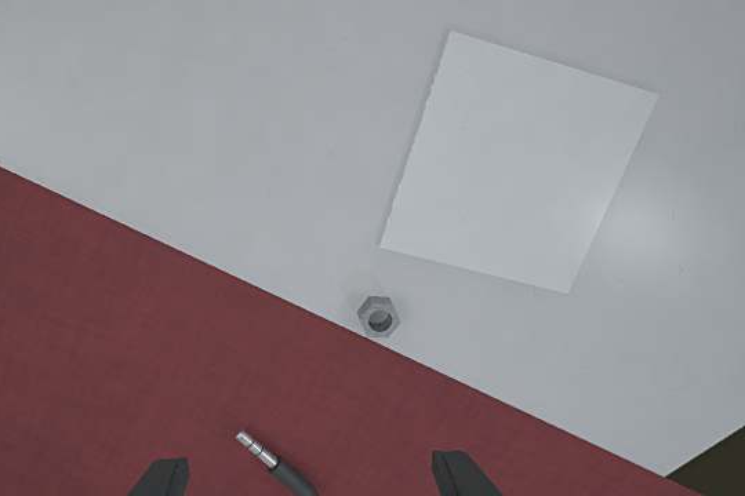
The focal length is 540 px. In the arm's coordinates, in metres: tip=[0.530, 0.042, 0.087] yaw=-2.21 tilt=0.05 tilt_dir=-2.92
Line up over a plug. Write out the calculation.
Plug: pixel (279, 467)
Spot straight below the gripper: (293, 259)
Offset right in the image ≈ -0.013 m
Offset up in the image ≈ -0.122 m
Image right, in the arm's axes = (cos(yaw), sin(yaw)) = (cos(-2.21), sin(-2.21)) = (-0.597, -0.803)
Image up, in the arm's axes = (-sin(yaw), cos(yaw)) = (0.803, -0.597)
Move = offset right * image right + offset up * image up = -0.013 * (-0.597, -0.803) + (-0.122) * (0.803, -0.597) = (-0.090, 0.083) m
Goal = tip + move = (0.530, 0.042) + (-0.090, 0.083) = (0.440, 0.125) m
Distance to move = sqrt((-0.090)^2 + 0.083^2) = 0.122 m
Lined up before moving (within 0.02 m)? 0.122 >= 0.02, so no
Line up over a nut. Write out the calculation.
Nut: pixel (380, 327)
Spot straight below the gripper: (293, 259)
Offset right in the image ≈ 0.044 m
Offset up in the image ≈ -0.039 m
Image right, in the arm's axes = (cos(yaw), sin(yaw)) = (cos(-2.21), sin(-2.21)) = (-0.597, -0.803)
Image up, in the arm's axes = (-sin(yaw), cos(yaw)) = (0.803, -0.597)
Move = offset right * image right + offset up * image up = 0.044 * (-0.597, -0.803) + (-0.039) * (0.803, -0.597) = (-0.058, -0.012) m
Goal = tip + move = (0.530, 0.042) + (-0.058, -0.012) = (0.472, 0.030) m
Distance to move = sqrt((-0.058)^2 + (-0.012)^2) = 0.059 m
Lined up before moving (within 0.02 m)? 0.059 >= 0.02, so no
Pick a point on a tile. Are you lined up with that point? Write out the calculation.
Tile: pixel (513, 164)
Spot straight below the gripper: (293, 259)
Offset right in the image ≈ 0.110 m
Offset up in the image ≈ 0.046 m
Image right, in the arm's axes = (cos(yaw), sin(yaw)) = (cos(-2.21), sin(-2.21)) = (-0.597, -0.803)
Image up, in the arm's axes = (-sin(yaw), cos(yaw)) = (0.803, -0.597)
Move = offset right * image right + offset up * image up = 0.110 * (-0.597, -0.803) + 0.046 * (0.803, -0.597) = (-0.029, -0.116) m
Goal = tip + move = (0.530, 0.042) + (-0.029, -0.116) = (0.501, -0.074) m
Distance to move = sqrt((-0.029)^2 + (-0.116)^2) = 0.120 m
Lined up (within 0.02 m)? 0.120 >= 0.02, so no
